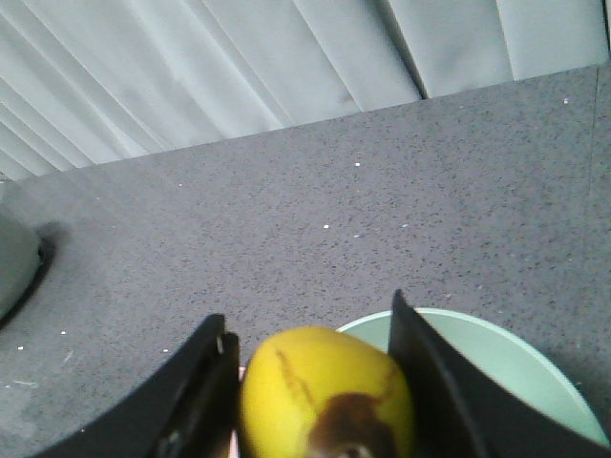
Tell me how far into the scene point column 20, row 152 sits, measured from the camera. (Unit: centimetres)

112.5

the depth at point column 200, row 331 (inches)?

3.8

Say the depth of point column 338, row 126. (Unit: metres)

0.645

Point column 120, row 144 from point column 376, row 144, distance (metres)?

0.574

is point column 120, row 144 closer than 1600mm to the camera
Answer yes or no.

Yes

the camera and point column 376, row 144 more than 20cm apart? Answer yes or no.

Yes

